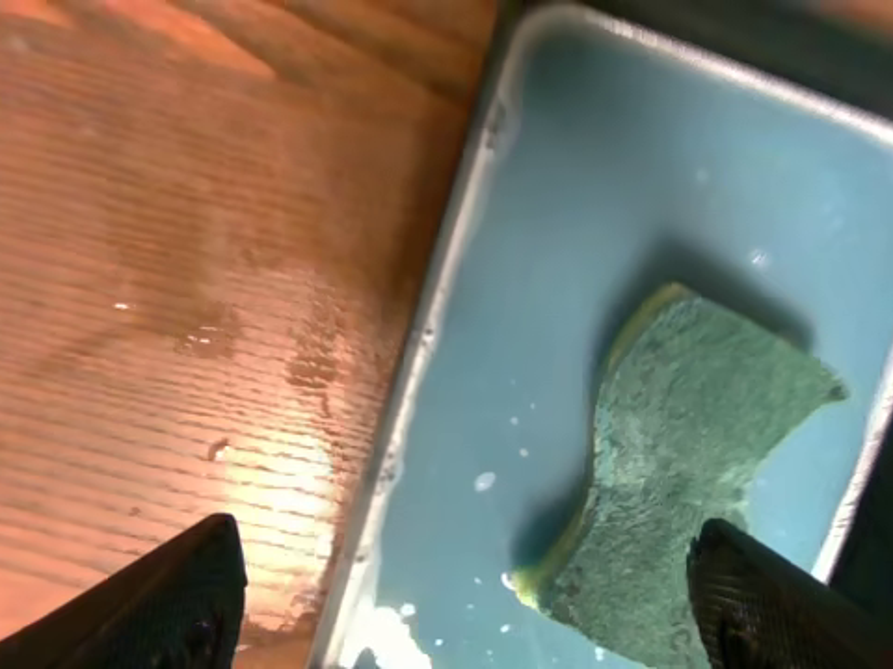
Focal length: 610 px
The fingertips would draw even with the sponge after a forward move of 89 millimetres.
The horizontal offset in the image from the tool tip to the sponge is 75 millimetres to the right.
